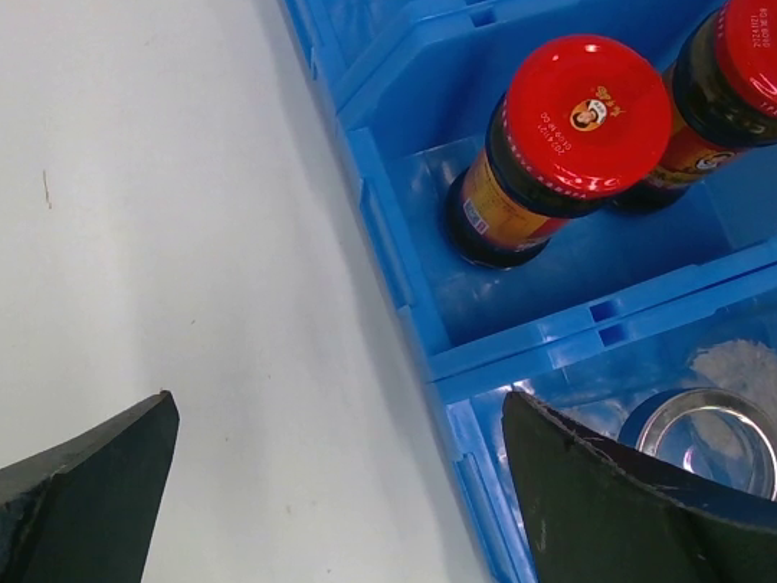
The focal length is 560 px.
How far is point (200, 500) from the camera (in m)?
0.322
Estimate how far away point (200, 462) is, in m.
0.325
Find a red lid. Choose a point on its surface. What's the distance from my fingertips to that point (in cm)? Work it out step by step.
Where the fingertips would meet: at (337, 407), depth ≈ 14.9 cm
Red lid: at (587, 115), depth ≈ 21.9 cm
Ahead = object depth - fingertip depth = 21.9 - 14.9 = 7.0 cm
Right of the fingertips ≈ 9.8 cm
Down from the fingertips ≈ -10.6 cm
Straight-line distance = √(ahead² + right² + down²) = √(7.0² + 9.8² + (-10.6)²) = 16.0 cm
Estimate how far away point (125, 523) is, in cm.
12.0
